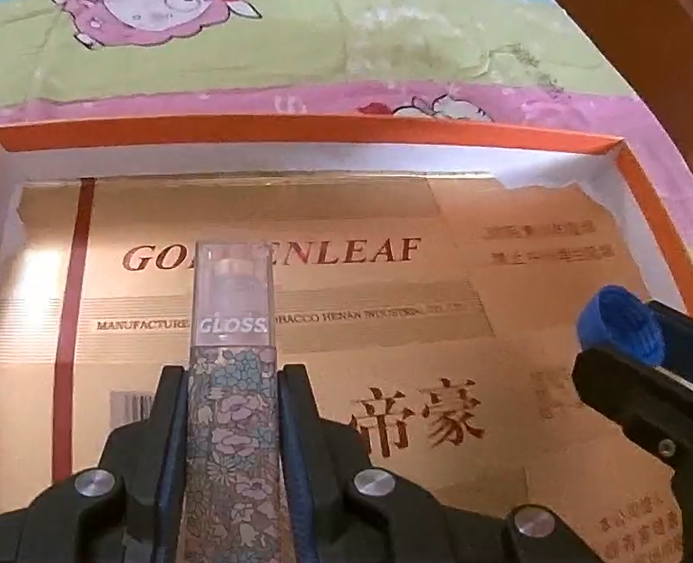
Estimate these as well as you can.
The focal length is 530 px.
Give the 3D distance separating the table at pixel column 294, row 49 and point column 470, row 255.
About 15.3 centimetres.
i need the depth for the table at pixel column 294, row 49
About 27.4 centimetres.
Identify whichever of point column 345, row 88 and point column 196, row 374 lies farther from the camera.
Point column 345, row 88.
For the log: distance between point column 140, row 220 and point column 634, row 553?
About 23.7 centimetres.
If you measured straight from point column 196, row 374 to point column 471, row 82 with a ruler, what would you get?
About 25.6 centimetres.
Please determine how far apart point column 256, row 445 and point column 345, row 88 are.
About 21.0 centimetres.
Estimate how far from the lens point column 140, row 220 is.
About 18.9 centimetres.
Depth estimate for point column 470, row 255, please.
About 21.6 centimetres.
